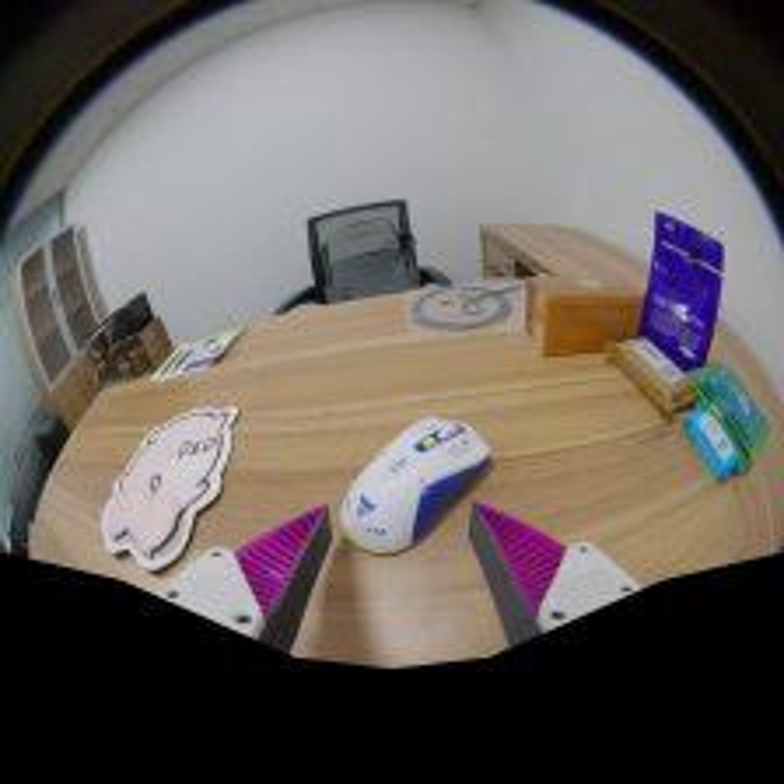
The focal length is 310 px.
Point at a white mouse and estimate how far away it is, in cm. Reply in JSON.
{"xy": [411, 481], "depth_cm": 20.1}
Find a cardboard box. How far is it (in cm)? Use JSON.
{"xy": [565, 316], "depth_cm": 32.0}
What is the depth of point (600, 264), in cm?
63.6
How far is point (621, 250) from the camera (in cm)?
77.5
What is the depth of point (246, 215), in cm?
140.9
